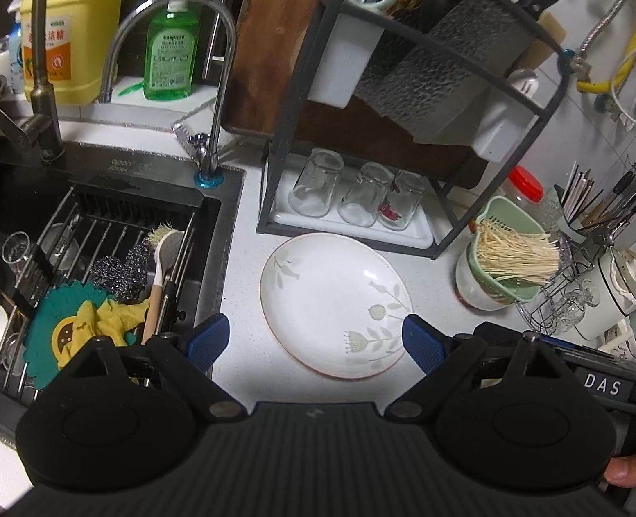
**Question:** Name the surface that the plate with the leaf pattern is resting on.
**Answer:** A white kitchen countertop

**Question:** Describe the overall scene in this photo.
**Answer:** A black two-jawed gripper points toward a white plate with a leaf pattern on a kitchen counter. To the left is a dark sink with a rack holding scrubbers, a brush and a yellow cloth-like item, with a green bottle and a yellow container behind it. A dark metal rack with glasses on a white tray stands behind the plate, and a basket of thin wooden sticks and various utensils are on the right.

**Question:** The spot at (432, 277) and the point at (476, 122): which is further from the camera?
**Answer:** The spot at (432, 277)

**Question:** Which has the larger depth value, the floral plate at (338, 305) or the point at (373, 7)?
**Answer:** The floral plate at (338, 305)

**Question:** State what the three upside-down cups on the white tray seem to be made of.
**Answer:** They seem to be made of clear glass.

